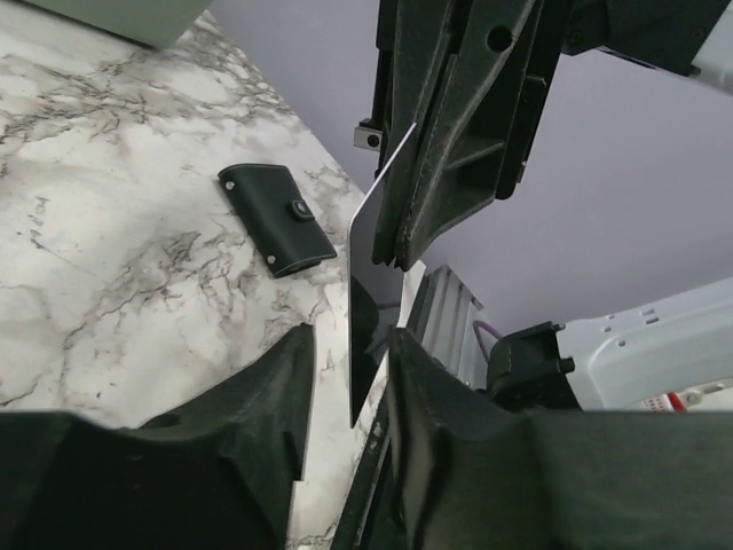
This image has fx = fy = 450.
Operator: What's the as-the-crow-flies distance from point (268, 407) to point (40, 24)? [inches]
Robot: The distance is about 15.8 inches.
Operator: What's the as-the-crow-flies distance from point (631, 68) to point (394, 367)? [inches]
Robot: The distance is about 21.2 inches.
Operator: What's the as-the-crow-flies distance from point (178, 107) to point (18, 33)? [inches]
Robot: The distance is about 4.6 inches.
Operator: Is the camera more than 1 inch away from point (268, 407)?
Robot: yep
